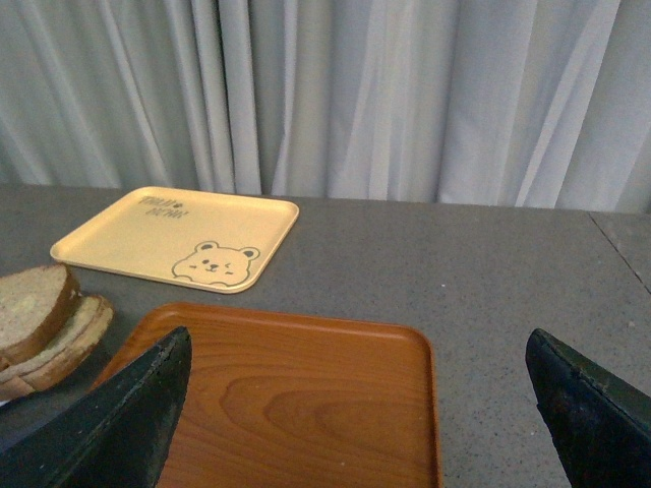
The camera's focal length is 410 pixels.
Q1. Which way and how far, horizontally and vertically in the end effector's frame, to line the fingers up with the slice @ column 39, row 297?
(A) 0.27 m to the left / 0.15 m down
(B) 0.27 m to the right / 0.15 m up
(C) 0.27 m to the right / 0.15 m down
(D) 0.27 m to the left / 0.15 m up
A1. (A) 0.27 m to the left / 0.15 m down

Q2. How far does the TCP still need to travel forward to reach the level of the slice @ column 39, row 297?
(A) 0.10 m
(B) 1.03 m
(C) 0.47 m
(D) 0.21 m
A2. (D) 0.21 m

